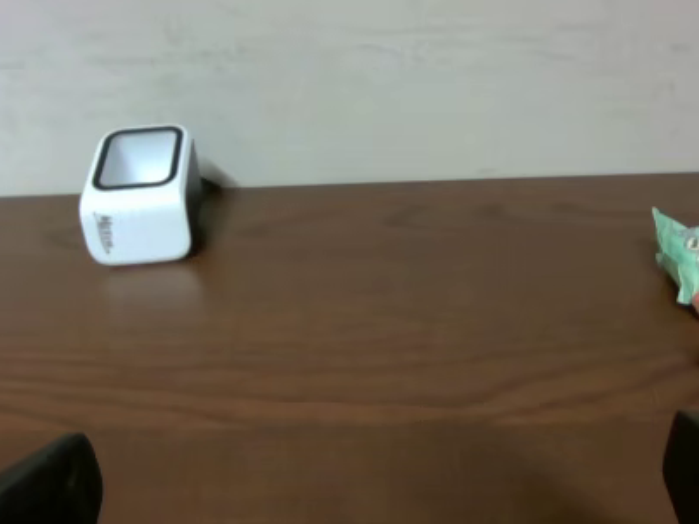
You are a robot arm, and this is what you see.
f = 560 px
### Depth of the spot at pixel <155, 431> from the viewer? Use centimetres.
about 33.0 cm

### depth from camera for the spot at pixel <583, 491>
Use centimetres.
about 27.6 cm

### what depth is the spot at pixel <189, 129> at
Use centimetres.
about 60.4 cm

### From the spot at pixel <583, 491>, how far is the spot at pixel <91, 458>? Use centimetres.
about 25.6 cm

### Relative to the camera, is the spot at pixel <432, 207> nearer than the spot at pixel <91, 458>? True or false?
false

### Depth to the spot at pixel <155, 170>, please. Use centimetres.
about 49.9 cm

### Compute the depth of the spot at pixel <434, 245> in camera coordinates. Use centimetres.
about 49.6 cm

